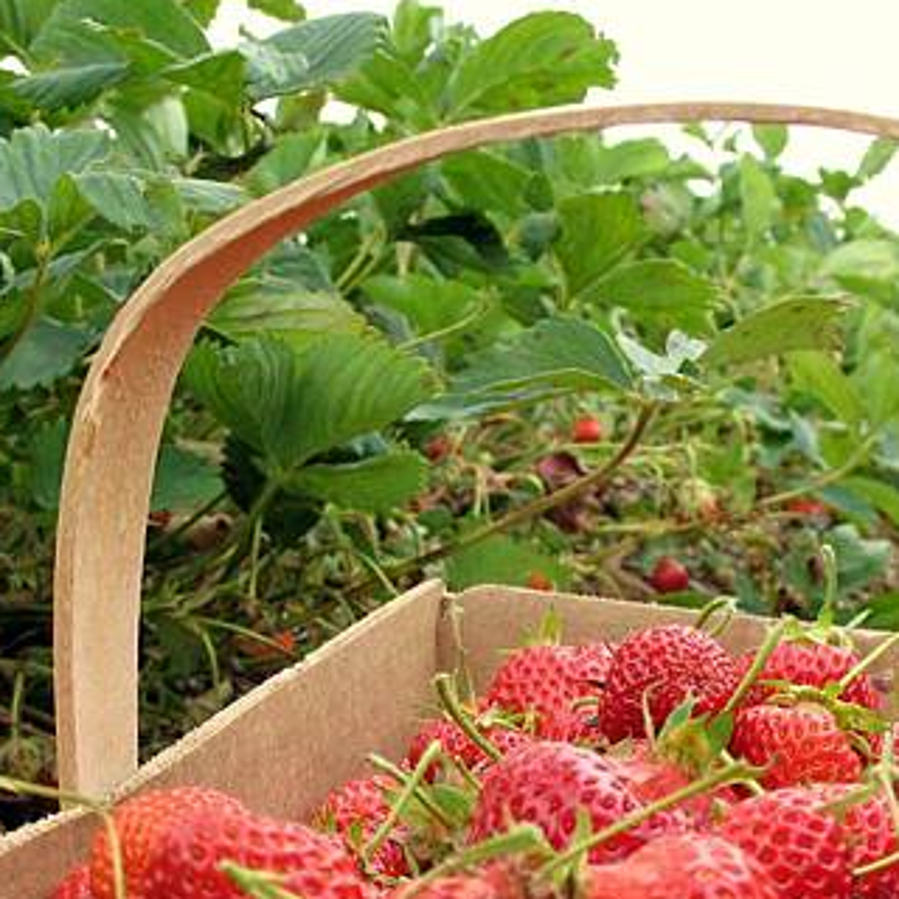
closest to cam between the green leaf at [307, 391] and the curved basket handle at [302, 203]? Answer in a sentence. Of the green leaf at [307, 391] and the curved basket handle at [302, 203], nearest the camera position is the curved basket handle.
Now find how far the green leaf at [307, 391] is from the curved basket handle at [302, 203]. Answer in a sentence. In the real scene, the curved basket handle at [302, 203] and the green leaf at [307, 391] are separated by 15.8 cm, point to point.
